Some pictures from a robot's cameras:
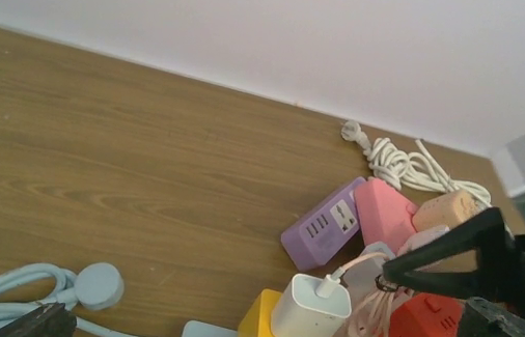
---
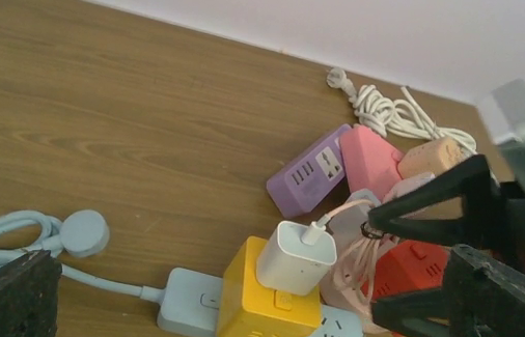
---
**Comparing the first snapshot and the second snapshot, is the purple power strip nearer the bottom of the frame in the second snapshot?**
No.

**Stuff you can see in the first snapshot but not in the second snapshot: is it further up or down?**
Up.

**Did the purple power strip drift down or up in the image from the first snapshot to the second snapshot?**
Up.

